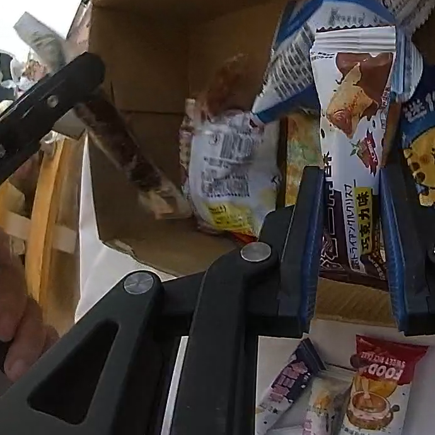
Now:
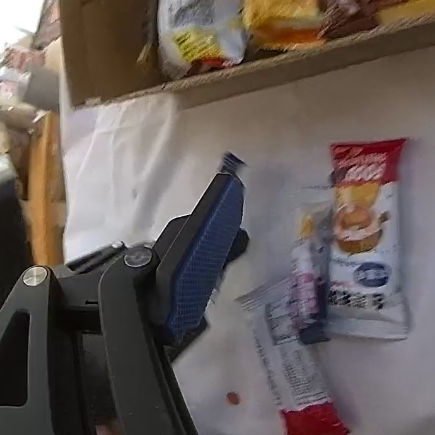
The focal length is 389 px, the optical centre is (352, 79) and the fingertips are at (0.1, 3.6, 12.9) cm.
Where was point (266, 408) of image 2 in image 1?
out of view
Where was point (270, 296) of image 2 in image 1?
out of view
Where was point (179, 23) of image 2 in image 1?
[213, 194]
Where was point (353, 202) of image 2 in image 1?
[370, 390]
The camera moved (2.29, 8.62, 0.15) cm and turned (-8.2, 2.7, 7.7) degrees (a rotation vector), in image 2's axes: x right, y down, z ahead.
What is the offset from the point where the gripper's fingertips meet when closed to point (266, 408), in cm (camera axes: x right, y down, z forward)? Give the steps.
Match in image 1: out of view, so can't triangulate
Depth ≈ 17.3 cm
Right of the camera ≈ -5.3 cm
Down from the camera ≈ 20.6 cm
Offset = (right, down, depth) - fingertips = (-5.3, 20.6, 17.3) - (0.1, 3.6, 12.9) = (-5.4, 17.0, 4.4) cm
Is that point where the fingertips would close? no
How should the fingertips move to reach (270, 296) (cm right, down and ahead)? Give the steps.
Match in image 1: out of view, so can't triangulate
Depth ≈ 19.2 cm
Right of the camera ≈ -4.6 cm
Down from the camera ≈ 12.3 cm
Offset = (right, down, depth) - fingertips = (-4.6, 12.3, 19.2) - (0.1, 3.6, 12.9) = (-4.7, 8.7, 6.3) cm
Is that point where the fingertips would close? no
